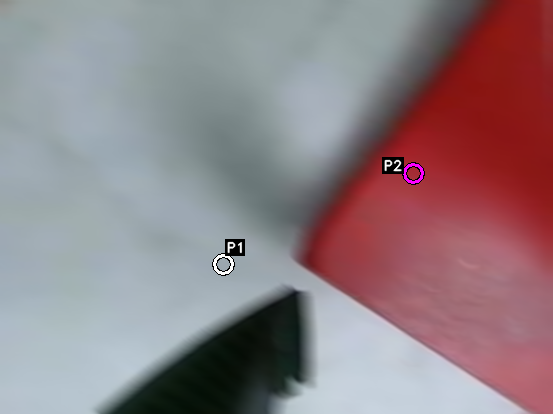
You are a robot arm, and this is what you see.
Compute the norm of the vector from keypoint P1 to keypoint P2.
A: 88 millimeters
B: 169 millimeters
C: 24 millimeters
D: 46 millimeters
D

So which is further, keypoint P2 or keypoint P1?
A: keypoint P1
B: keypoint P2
A

